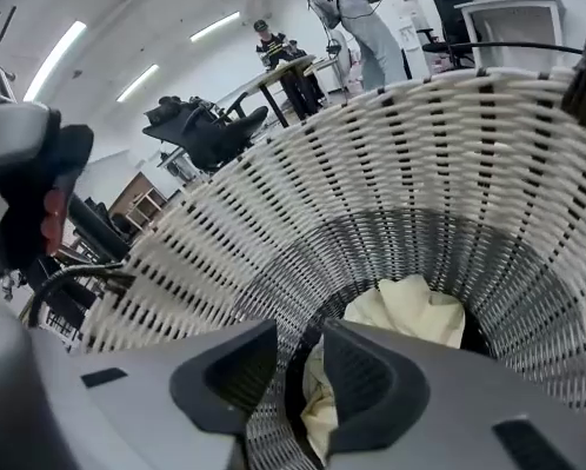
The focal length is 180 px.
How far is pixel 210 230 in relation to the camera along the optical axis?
0.20m

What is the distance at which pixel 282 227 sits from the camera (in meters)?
0.24

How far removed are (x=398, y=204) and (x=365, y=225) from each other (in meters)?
0.06

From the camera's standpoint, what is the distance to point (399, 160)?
0.15 metres

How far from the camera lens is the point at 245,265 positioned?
23.4 cm

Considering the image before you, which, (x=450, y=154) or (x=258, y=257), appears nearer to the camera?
(x=450, y=154)

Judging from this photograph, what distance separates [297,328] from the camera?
30.5 centimetres

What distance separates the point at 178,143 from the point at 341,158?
1412mm

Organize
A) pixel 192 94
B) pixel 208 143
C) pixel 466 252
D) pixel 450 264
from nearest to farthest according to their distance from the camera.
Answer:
pixel 466 252 < pixel 450 264 < pixel 208 143 < pixel 192 94

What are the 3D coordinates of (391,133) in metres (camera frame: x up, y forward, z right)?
(0.093, 0.136, 0.088)

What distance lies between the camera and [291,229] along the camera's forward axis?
0.25 metres

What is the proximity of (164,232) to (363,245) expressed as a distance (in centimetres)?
26.2

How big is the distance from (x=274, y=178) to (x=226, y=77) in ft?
19.45

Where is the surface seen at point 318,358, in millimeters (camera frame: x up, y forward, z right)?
(-227, 287, 44)

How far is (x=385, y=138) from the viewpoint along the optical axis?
14.3cm

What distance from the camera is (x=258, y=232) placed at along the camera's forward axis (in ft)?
0.76

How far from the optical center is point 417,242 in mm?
206

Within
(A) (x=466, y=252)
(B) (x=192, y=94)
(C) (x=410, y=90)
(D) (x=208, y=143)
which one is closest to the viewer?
(C) (x=410, y=90)

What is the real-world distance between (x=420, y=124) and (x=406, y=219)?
0.380 feet

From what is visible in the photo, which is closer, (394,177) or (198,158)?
(394,177)

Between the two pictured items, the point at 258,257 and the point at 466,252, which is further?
the point at 258,257

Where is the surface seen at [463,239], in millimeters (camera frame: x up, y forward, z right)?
(-5, 146, 183)

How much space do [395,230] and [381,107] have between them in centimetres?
15.1
